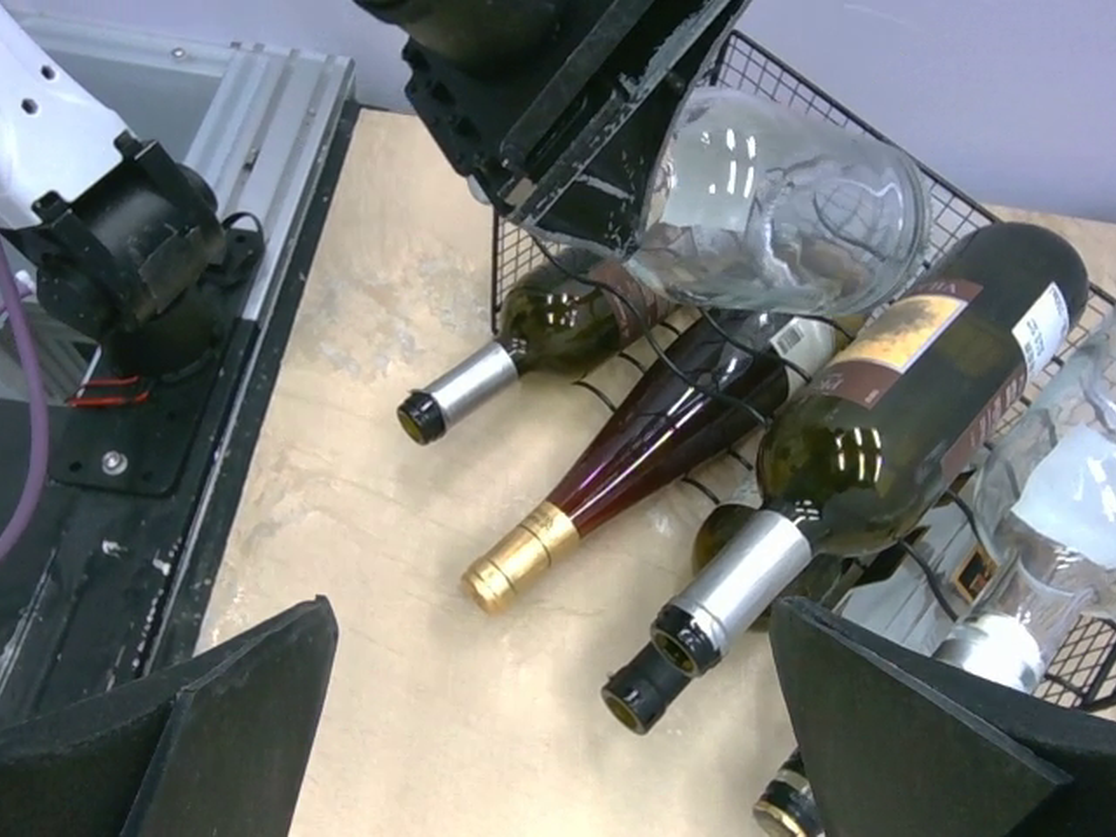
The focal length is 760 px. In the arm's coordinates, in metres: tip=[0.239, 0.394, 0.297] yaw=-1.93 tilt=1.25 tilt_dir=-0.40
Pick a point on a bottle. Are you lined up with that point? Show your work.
Bottle: at (876, 435)
Spot straight below the gripper: (483, 766)
Error right in the image ≈ 0.146 m
Error up in the image ≈ 0.107 m
Image right, in the arm's axes = (cos(yaw), sin(yaw)) = (cos(-1.93), sin(-1.93)) = (-0.352, -0.936)
Image up, in the arm's axes = (-sin(yaw), cos(yaw)) = (0.936, -0.352)
Move = error right * image right + error up * image up = 0.146 * (-0.352, -0.936) + 0.107 * (0.936, -0.352) = (0.049, -0.174) m
Target = tip + move = (0.239, 0.394) + (0.049, -0.174) = (0.288, 0.220) m
Length of the move = sqrt(0.049^2 + (-0.174)^2) = 0.181 m
Lined up (within 0.02 m)? 0.181 >= 0.02, so no
